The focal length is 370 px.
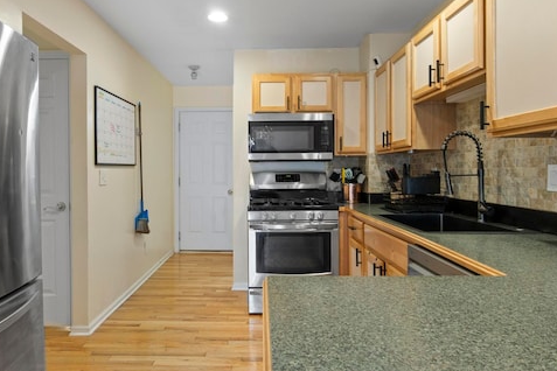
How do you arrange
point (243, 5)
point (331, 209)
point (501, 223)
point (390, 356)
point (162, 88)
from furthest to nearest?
1. point (162, 88)
2. point (331, 209)
3. point (243, 5)
4. point (501, 223)
5. point (390, 356)

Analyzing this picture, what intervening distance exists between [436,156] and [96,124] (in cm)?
255

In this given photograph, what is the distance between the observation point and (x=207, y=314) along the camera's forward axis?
9.71 ft

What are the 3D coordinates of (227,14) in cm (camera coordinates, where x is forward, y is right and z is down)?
(269, -39, -128)

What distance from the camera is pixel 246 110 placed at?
139 inches

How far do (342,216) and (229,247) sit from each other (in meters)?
2.47

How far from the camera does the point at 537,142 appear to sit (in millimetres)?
1853

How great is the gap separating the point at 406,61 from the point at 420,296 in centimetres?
204

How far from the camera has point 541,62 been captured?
132 centimetres

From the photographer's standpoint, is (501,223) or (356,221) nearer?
(501,223)

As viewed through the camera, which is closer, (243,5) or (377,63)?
(243,5)

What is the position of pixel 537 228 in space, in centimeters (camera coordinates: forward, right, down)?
(181, 117, 19)

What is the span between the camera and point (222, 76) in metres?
4.48

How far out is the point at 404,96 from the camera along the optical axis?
2.61 metres

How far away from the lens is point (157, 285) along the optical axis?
144 inches

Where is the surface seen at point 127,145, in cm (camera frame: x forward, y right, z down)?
(327, -139, -37)

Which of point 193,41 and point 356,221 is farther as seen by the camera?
point 193,41

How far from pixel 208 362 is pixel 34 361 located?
3.52 feet

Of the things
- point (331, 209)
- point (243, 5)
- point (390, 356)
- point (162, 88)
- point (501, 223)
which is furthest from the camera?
point (162, 88)

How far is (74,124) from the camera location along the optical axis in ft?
8.08

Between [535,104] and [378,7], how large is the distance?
1.70 metres

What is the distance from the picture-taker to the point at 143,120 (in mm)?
3739

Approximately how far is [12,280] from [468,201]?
2457 mm
